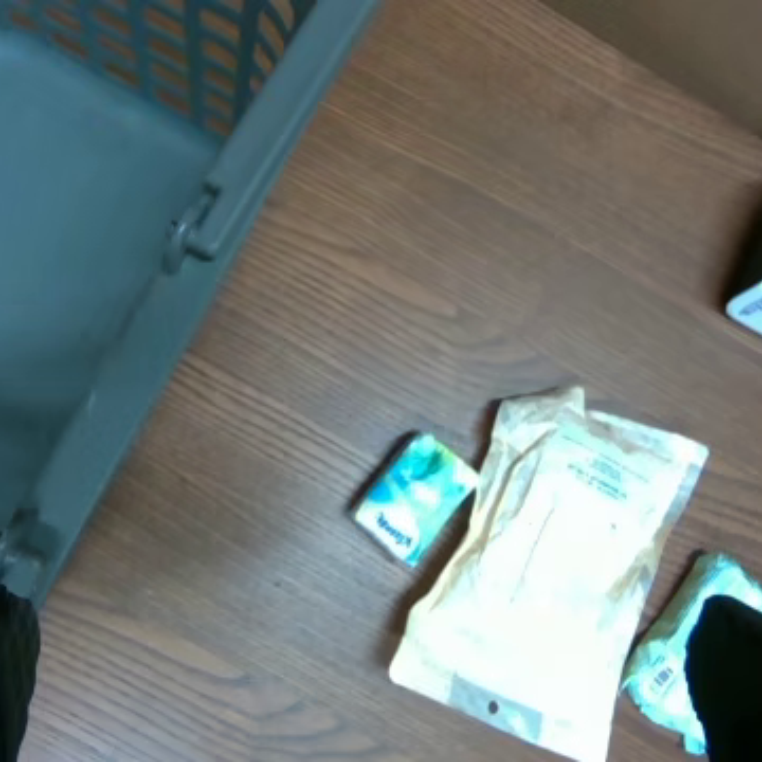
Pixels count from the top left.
Question: Could the gripper sweep through the whole right half of the photo and hit the beige pouch?
Answer: yes

Question: A curtain is raised over the photo from its bottom edge. Which of the beige pouch or the small teal packet at (424, 485) gets covered first?
Answer: the beige pouch

Question: From the camera's view, which side of the beige pouch, right or left, is nearer to the gripper?
Answer: left

